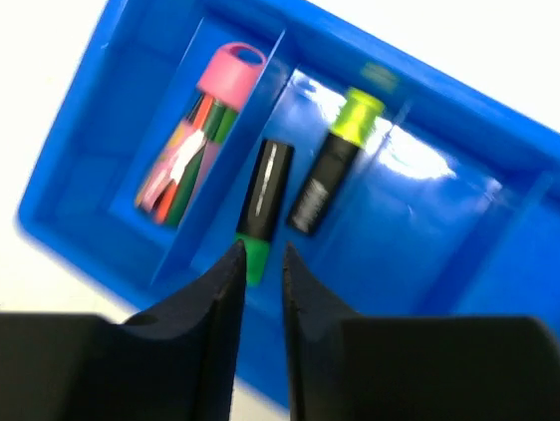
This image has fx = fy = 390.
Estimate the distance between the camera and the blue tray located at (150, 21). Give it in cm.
23.8 cm
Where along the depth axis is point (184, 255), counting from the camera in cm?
28.1 cm
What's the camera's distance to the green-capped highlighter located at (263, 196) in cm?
27.2 cm
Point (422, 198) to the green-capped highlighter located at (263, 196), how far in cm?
11.0 cm
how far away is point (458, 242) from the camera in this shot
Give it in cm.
26.7 cm
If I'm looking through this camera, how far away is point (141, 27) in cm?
23.4 cm
